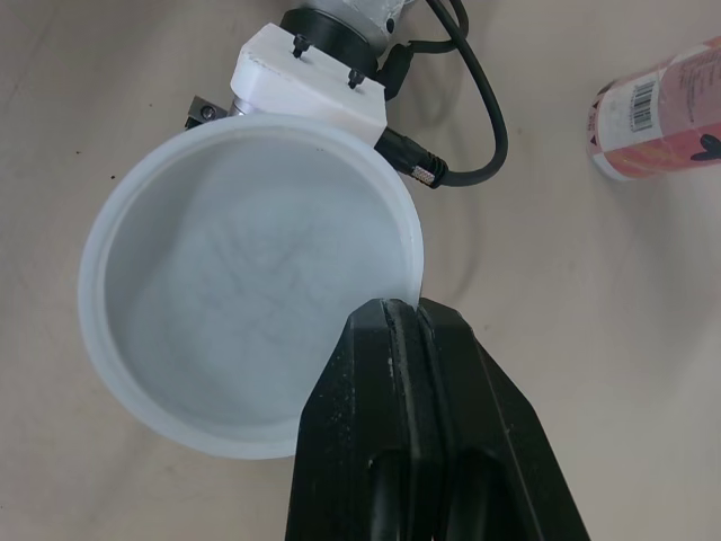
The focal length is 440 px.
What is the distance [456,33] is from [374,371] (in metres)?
0.217

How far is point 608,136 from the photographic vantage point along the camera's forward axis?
11.51 inches

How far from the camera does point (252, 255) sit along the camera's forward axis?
107mm

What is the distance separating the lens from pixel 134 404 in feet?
0.272

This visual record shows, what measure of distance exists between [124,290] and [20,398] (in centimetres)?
17.0

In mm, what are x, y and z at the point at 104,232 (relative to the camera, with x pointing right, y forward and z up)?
(-47, 80, 7)

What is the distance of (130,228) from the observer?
8.5 cm

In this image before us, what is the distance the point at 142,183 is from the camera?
0.268ft

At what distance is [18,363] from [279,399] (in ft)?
0.569

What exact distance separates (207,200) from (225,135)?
1.8cm

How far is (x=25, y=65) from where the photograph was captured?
0.632 feet

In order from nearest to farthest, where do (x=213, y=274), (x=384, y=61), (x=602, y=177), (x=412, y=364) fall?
(x=412, y=364), (x=213, y=274), (x=384, y=61), (x=602, y=177)

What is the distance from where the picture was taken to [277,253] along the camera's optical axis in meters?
0.109

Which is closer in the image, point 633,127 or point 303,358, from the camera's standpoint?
point 303,358

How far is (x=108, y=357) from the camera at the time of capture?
3.22 inches

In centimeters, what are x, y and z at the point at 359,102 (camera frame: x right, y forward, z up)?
(-0.1, 13.3, 5.1)

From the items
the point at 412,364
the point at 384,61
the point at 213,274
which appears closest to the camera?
the point at 412,364

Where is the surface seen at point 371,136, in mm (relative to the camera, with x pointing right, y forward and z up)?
(3, 131, 40)

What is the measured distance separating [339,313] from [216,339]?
29mm

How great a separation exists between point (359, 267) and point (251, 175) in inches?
1.28

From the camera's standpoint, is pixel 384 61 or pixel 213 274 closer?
pixel 213 274

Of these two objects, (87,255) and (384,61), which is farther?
(384,61)

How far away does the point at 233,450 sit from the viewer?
0.090 meters
